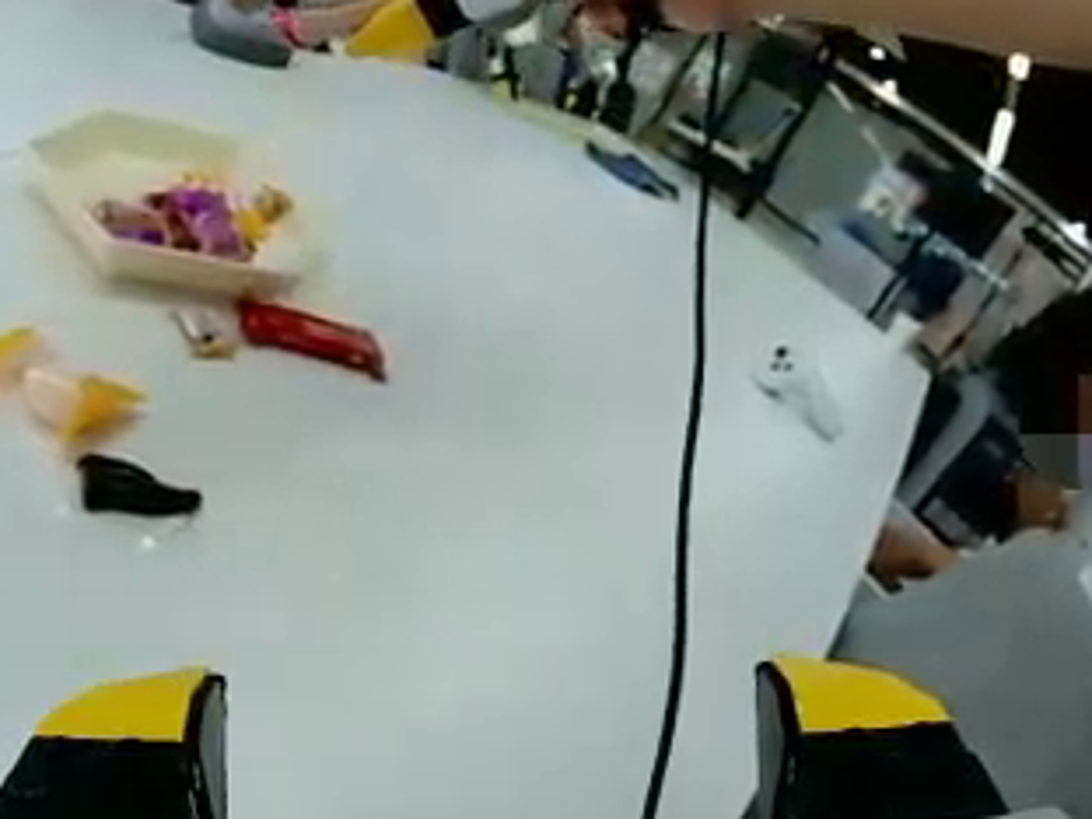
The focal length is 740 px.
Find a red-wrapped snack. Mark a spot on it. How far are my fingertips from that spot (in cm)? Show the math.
Where the fingertips would meet: pixel (462, 615), depth ≈ 12.4 cm
Red-wrapped snack: pixel (281, 327), depth ≈ 41.2 cm
Ahead = object depth - fingertip depth = 41.2 - 12.4 = 28.8 cm
Right of the fingertips ≈ -10.8 cm
Down from the fingertips ≈ -5.2 cm
Total distance = sqrt(ahead^2 + right^2 + down^2) = sqrt(28.8^2 + (-10.8)^2 + (-5.2)^2) = 31.2 cm
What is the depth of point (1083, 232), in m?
4.183
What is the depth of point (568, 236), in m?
0.910
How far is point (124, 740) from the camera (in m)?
0.080
